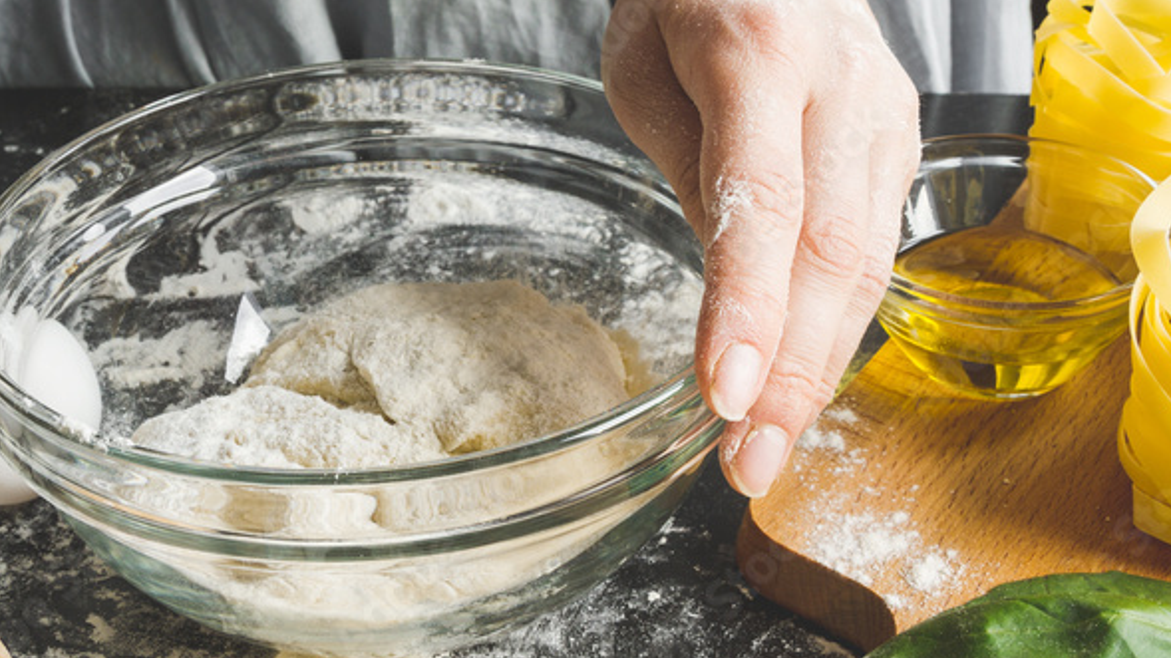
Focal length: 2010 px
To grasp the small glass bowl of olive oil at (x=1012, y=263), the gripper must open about 8.3 cm.
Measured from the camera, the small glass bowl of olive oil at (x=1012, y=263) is 61.1 cm away.
